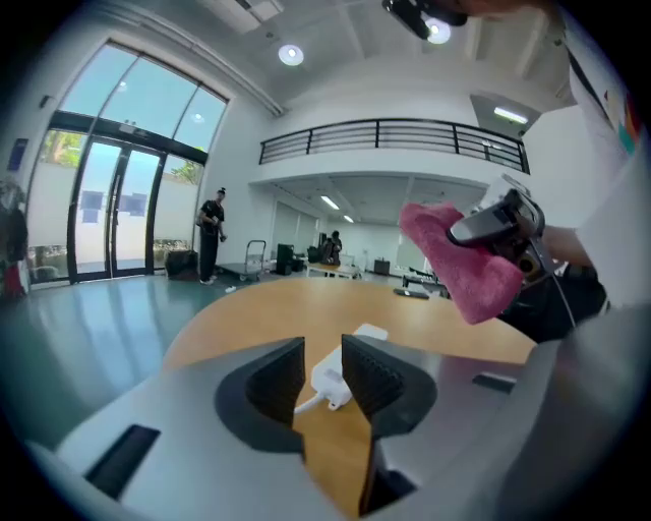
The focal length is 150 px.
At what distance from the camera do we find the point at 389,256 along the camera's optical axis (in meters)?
5.787

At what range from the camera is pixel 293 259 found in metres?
5.173

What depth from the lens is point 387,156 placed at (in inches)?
97.36

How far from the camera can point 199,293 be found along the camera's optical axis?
1952 millimetres

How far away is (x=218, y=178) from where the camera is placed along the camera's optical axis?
2.738m

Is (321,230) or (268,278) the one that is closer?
(268,278)

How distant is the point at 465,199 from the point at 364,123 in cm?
297.4

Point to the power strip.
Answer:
(330, 373)

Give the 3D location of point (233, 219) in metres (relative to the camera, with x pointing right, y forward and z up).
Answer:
(-2.290, 3.385, 1.030)

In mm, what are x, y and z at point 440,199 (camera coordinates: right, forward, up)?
(2964, 3304, 1589)

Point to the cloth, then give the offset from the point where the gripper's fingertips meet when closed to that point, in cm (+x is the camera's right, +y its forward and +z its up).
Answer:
(464, 265), offset (11.0, -0.4, 5.0)

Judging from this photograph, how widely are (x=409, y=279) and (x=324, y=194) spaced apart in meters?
3.337

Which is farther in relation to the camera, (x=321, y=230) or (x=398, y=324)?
(x=321, y=230)

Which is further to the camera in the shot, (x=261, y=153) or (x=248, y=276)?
(x=261, y=153)

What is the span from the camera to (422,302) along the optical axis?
23.32 inches

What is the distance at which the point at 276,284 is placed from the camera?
633 millimetres

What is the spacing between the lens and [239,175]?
320.9 centimetres

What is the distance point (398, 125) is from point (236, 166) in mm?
3681

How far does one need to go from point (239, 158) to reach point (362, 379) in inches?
176.34
